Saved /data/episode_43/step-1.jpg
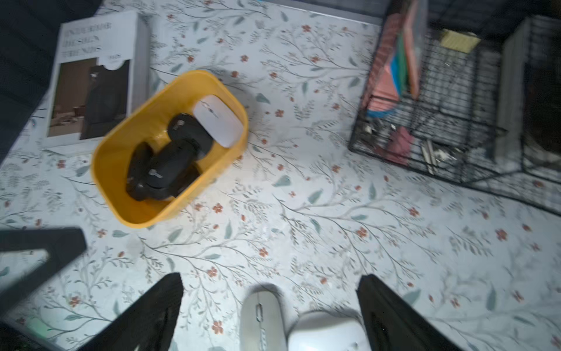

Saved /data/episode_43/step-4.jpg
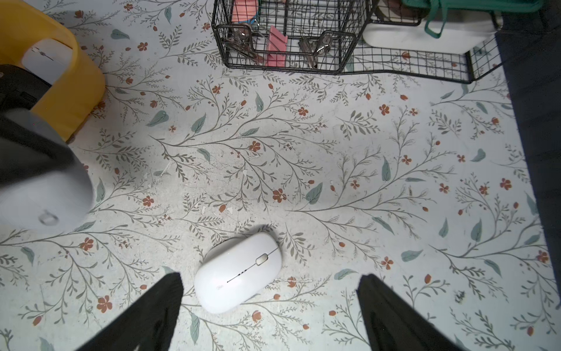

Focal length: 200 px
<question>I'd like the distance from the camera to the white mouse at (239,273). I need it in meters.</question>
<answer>Approx. 0.229m</answer>
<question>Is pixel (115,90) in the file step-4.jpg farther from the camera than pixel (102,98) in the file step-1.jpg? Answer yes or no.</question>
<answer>No</answer>
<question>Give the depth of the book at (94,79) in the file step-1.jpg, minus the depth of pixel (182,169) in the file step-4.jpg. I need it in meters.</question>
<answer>0.096m</answer>
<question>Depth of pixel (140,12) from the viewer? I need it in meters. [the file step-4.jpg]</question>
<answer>Approx. 0.342m</answer>
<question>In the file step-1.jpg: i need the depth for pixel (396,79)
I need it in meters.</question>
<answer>Approx. 0.278m</answer>
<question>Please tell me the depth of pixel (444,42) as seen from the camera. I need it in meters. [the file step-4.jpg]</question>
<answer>Approx. 0.301m</answer>
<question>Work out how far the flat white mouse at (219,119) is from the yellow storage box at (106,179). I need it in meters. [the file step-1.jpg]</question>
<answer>Approx. 0.205m</answer>
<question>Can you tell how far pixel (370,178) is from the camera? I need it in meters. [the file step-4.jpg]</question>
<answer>Approx. 0.289m</answer>
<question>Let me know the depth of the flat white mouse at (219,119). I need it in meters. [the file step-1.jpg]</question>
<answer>Approx. 0.362m</answer>
